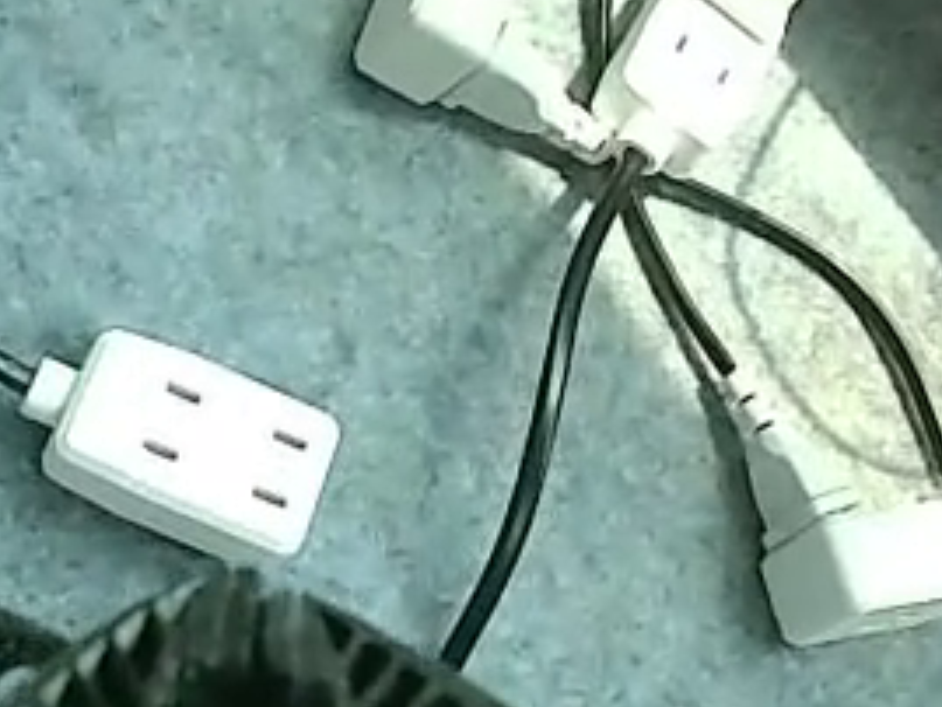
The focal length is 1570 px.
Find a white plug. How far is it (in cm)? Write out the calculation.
Location: (166, 439)
Opposite edges: (32, 384), (316, 502)
Apparent span = √((316 − 32)² + (502 − 384)²) = 308 px
Real span ≈ 5.2 cm
Distance = focal length × real span / apparent span = 1570 × 5.2 / 308 = 26.5 cm
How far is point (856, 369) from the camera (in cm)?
32.6
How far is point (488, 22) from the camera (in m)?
0.311
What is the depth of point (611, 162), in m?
0.318
